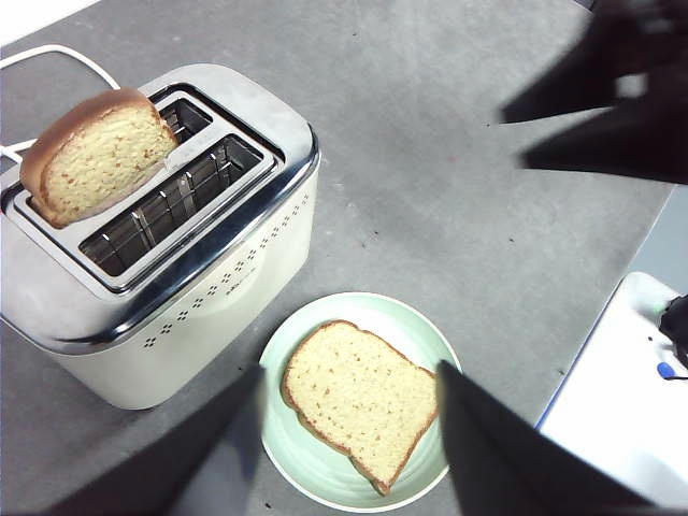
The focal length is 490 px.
(1) For this photo, is the spot at pixel <154, 271> or the spot at pixel <147, 429> closer to the camera?
a: the spot at pixel <154, 271>
b: the spot at pixel <147, 429>
Solution: a
(2) Check which of the spot at pixel <441, 168> and the spot at pixel <45, 147> is farther from the camera.
a: the spot at pixel <45, 147>
b: the spot at pixel <441, 168>
Solution: b
(3) Which one's nearer, the spot at pixel <127, 370> or the spot at pixel <617, 380>?
a: the spot at pixel <617, 380>
b: the spot at pixel <127, 370>
Solution: b
(4) Let me know the depth of the spot at pixel <156, 203>.
a: 364 mm
b: 764 mm
Solution: a
(5) how far the spot at pixel <617, 380> from the spot at pixel <154, 271>
a: 476 mm
b: 223 mm
c: 1018 mm
Solution: a
